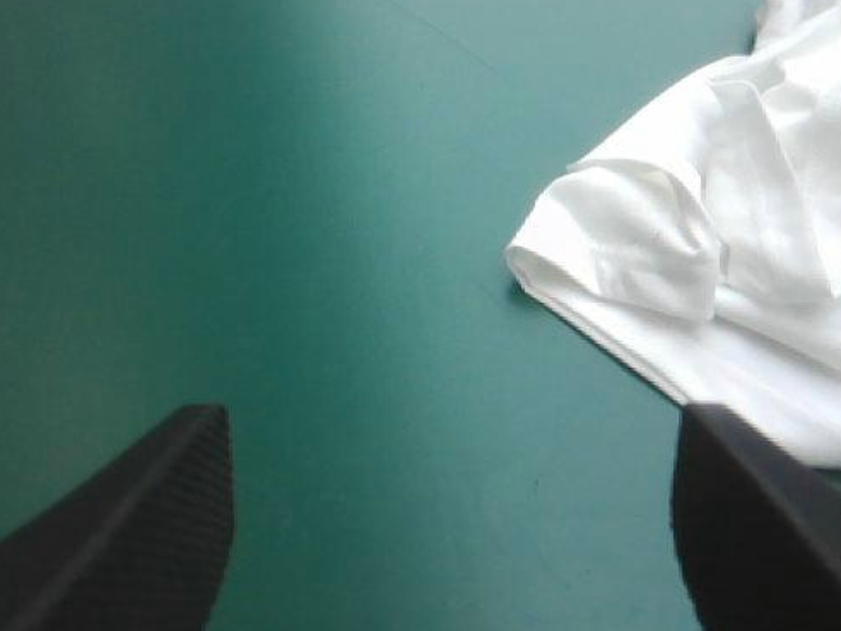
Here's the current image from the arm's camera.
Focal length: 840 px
Along the gripper's axis, how far is the white cloth seen at (782, 240) ahead of the jaws?
A) 9 inches B) 6 inches
Answer: A
Would the gripper have to move left or right to meet the white cloth seen at (782, 240)?
A) left B) right
Answer: B
